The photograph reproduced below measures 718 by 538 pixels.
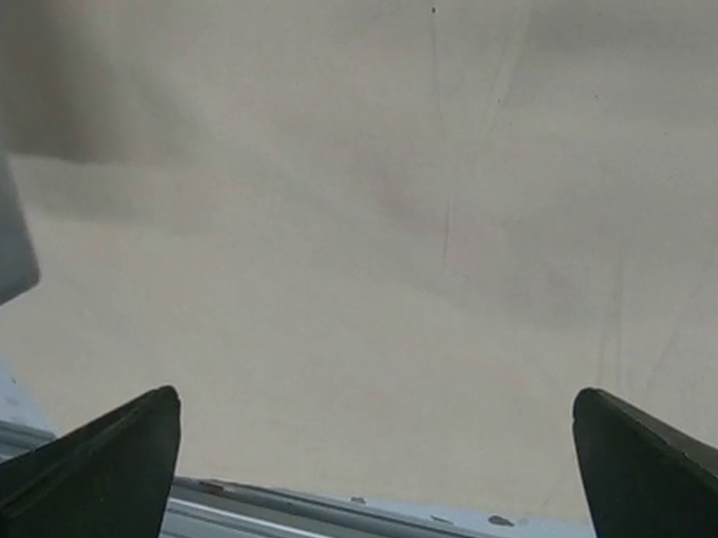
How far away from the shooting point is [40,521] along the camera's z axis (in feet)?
0.287

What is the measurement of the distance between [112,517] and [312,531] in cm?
31.1

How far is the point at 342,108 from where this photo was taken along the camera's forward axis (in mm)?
238

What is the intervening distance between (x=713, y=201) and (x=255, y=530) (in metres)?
0.334

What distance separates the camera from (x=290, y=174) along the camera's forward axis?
0.856ft

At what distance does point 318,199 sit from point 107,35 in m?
0.095

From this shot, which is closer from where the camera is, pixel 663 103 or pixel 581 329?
pixel 663 103

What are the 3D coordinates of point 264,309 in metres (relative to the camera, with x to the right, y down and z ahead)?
(-0.042, 0.018, 0.305)

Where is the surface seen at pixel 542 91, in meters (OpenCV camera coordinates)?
(0.056, -0.054, 0.211)

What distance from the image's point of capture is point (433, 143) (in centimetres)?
23.3

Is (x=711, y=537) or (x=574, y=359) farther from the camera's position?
(x=574, y=359)

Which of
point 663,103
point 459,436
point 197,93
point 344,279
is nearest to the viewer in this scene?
point 663,103

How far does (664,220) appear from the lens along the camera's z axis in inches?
8.63

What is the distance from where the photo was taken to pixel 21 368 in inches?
15.90

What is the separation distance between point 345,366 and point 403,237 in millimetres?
78

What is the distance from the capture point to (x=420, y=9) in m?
0.210

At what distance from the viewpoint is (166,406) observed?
0.454 ft

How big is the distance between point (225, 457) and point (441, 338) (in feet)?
0.554

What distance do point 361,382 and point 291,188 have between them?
98mm

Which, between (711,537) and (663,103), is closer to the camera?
(711,537)

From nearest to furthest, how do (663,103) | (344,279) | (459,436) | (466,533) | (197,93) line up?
(663,103), (197,93), (344,279), (459,436), (466,533)

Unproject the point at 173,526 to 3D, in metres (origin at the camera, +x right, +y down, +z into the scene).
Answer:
(-0.125, 0.174, 0.455)

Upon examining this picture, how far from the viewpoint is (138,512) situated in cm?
12.1
